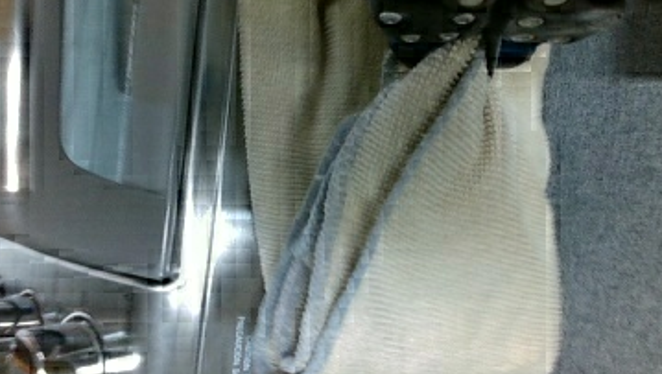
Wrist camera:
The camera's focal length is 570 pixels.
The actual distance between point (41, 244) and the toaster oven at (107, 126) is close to 5.2 centimeters.
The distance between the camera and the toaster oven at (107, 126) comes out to 20.4 centimeters.
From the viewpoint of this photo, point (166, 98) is 20.5 centimeters away.
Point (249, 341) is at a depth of 22.1 centimeters.
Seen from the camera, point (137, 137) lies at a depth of 20.8 centimeters.
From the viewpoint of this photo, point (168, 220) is 20.2 centimeters away.
